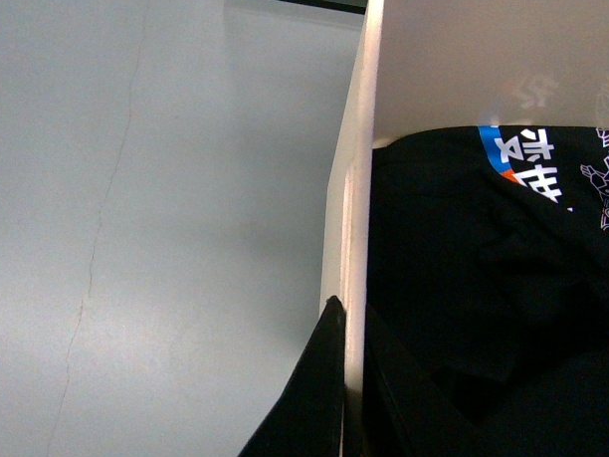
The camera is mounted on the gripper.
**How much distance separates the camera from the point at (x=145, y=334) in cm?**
33.9 cm

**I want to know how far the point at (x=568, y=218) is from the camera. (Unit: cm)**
26.2 cm

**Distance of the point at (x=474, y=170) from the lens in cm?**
27.4 cm

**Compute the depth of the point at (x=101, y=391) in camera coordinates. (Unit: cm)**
33.1 cm

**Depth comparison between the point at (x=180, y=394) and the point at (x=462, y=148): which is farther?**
The point at (x=180, y=394)

